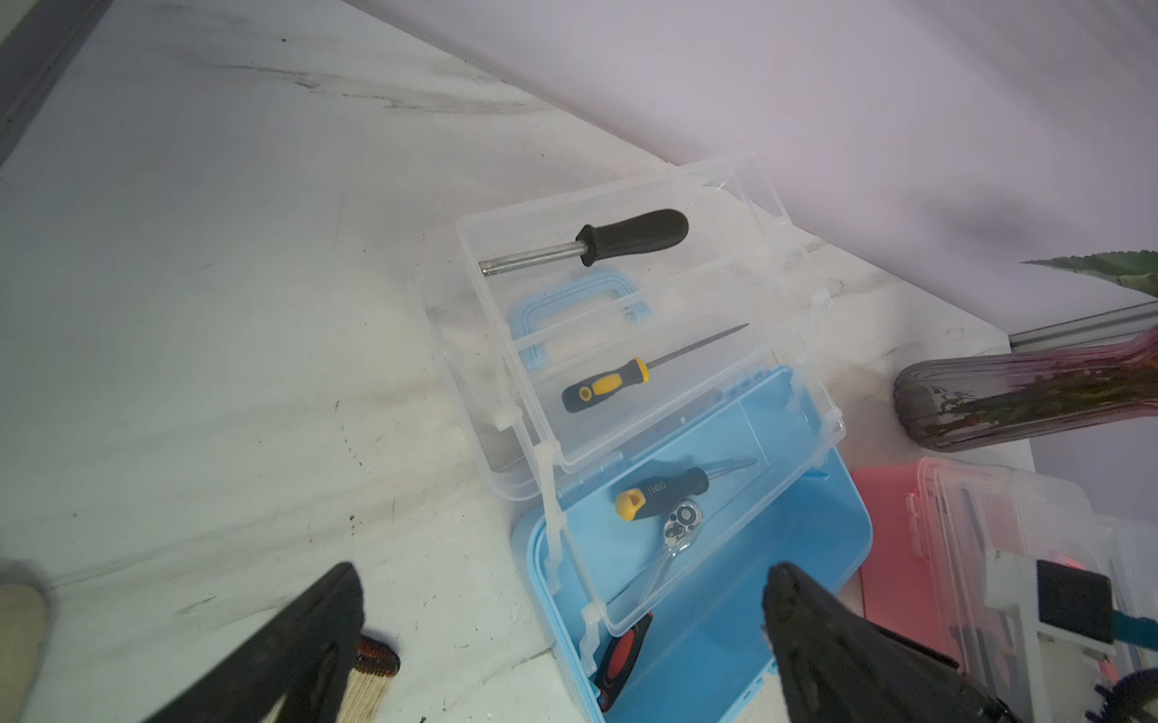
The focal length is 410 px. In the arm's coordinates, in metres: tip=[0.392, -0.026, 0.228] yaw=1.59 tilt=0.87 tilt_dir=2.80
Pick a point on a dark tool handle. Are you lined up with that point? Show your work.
Dark tool handle: at (621, 656)
Going straight down, the gripper lands at: (454, 533)
Offset right in the image ~ 0.126 m
Offset up in the image ~ -0.081 m
Image right, in the arm's axes = (cos(yaw), sin(yaw)) = (cos(1.59), sin(1.59)) = (-0.019, 1.000)
Image up, in the arm's axes = (-sin(yaw), cos(yaw)) = (-1.000, -0.019)
Move = offset right * image right + offset up * image up = 0.126 * (-0.019, 1.000) + (-0.081) * (-1.000, -0.019) = (0.079, 0.128) m
New position = tip + move = (0.392, -0.026) + (0.079, 0.128) = (0.471, 0.102) m
Distance to move = sqrt(0.079**2 + 0.128**2) = 0.150 m
Lined up (within 0.02 m)? 0.150 >= 0.02, so no
